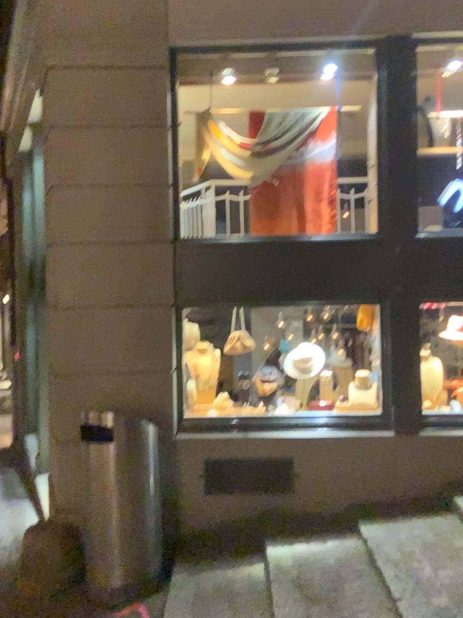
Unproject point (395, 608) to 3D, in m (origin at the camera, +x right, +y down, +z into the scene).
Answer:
(0.84, 1.53, 3.56)

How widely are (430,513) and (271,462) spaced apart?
1.16 m

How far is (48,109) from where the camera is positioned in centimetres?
470

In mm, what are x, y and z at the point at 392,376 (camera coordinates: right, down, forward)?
(1165, 486, 4916)

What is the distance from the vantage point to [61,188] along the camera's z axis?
188 inches

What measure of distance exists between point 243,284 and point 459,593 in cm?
239

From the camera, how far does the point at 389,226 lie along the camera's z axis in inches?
193

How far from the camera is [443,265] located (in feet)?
16.1

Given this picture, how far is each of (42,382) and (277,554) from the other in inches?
79.4

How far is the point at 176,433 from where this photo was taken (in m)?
4.92

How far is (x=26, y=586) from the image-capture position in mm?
4536

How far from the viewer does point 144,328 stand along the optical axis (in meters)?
4.86

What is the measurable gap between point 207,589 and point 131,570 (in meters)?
0.53

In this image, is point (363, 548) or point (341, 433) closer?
point (363, 548)

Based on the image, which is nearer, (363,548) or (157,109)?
(363,548)

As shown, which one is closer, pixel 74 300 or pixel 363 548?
pixel 363 548

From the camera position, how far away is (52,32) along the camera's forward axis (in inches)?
184

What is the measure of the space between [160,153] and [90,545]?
267 centimetres

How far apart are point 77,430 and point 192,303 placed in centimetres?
120

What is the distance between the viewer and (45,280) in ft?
15.9

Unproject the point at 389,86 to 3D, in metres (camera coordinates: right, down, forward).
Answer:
(1.14, -1.61, 4.79)
